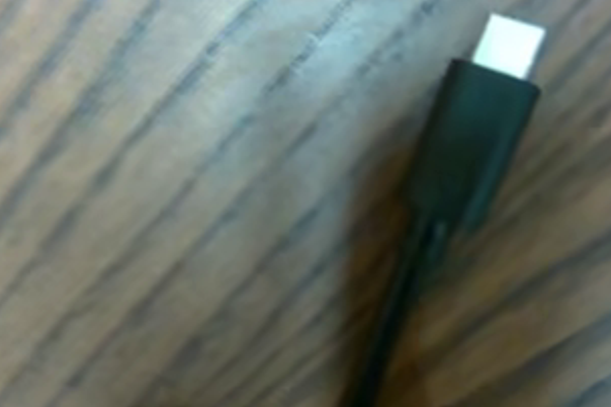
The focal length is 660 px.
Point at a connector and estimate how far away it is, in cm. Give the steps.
Pixel: (488, 94)
Opposite edges: (436, 219), (518, 21)
Apparent size = sqrt((518 - 436)^2 + (219 - 21)^2) = 214 px
Actual size ≈ 2.9 cm
Distance = focal length * actual size / apparent size = 660 * 2.9 / 214 = 8.9 cm
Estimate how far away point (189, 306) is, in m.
0.10
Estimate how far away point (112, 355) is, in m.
0.11
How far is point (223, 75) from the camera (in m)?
0.10
